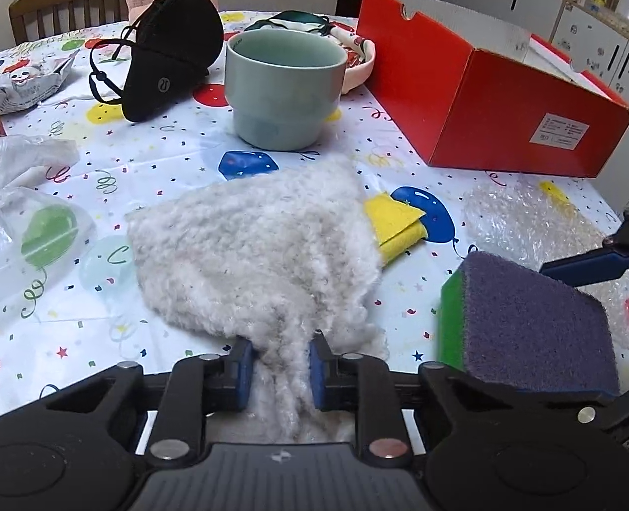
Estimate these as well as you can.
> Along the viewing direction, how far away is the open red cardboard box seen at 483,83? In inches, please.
9.2 inches
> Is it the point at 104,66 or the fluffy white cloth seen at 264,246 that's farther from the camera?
The point at 104,66
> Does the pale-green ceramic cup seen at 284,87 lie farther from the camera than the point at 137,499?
Yes
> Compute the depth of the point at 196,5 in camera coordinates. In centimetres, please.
27.5 centimetres
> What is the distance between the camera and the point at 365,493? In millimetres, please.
50 millimetres
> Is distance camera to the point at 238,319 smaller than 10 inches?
Yes
